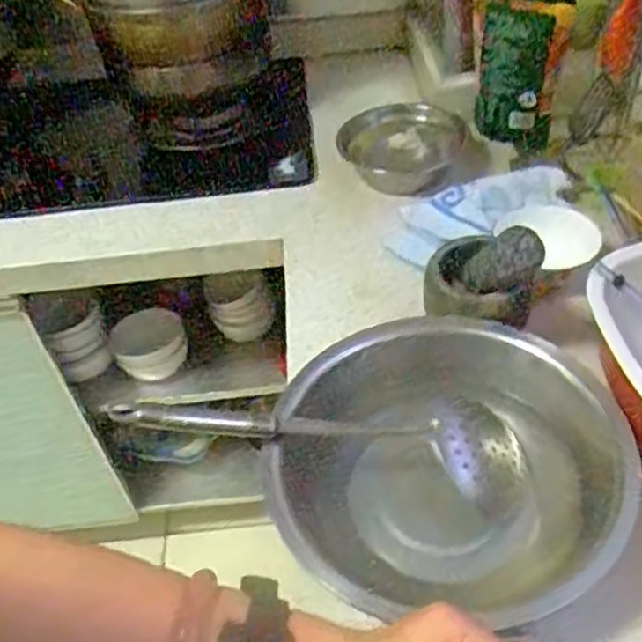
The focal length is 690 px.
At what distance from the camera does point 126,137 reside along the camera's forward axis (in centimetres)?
116.7

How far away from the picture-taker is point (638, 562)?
0.538 m

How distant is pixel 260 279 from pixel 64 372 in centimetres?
36.0

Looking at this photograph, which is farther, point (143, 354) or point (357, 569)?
point (143, 354)

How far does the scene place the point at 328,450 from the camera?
0.573m

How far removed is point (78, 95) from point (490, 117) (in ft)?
2.166

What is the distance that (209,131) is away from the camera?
45.45 inches

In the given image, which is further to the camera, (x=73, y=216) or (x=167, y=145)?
(x=167, y=145)

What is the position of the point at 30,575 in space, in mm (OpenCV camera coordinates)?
(-135, 118, 324)

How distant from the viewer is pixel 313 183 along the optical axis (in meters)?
0.939

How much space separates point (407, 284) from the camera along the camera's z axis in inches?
31.31

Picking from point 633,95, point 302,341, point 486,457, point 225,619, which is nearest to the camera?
point 225,619

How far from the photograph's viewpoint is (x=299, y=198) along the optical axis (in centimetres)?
92.8

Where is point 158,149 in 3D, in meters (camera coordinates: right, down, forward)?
(-0.273, -0.290, 1.177)

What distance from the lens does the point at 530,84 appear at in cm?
91.8

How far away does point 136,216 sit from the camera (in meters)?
0.944

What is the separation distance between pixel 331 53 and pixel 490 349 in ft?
2.613

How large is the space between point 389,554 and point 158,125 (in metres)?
0.821

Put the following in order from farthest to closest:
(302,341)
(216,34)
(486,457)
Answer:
(216,34)
(302,341)
(486,457)

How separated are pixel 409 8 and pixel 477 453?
880 millimetres

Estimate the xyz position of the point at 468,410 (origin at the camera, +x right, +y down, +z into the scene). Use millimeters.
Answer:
(127, 77, 590)

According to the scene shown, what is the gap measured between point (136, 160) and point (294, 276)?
19.95 inches

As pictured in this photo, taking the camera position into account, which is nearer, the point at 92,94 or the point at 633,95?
the point at 633,95
